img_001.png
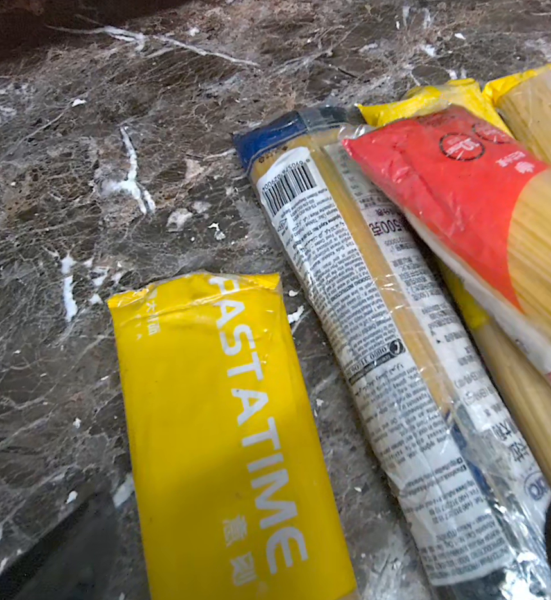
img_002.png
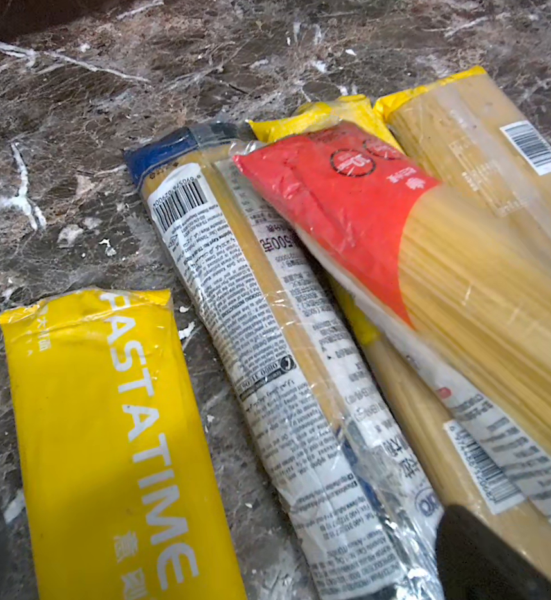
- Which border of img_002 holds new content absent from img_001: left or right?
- right
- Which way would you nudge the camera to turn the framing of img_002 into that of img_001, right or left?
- left
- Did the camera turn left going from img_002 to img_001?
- yes
